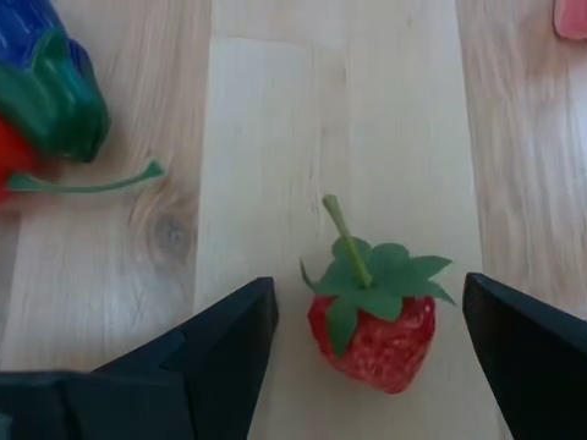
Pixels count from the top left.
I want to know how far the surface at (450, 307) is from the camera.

11.7 cm.

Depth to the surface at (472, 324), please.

9.5 cm.

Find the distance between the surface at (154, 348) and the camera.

6.8 cm.

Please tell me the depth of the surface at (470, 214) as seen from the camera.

12.4 cm.

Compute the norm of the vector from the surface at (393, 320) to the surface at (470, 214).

5.7 cm.

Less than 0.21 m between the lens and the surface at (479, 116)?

Yes.

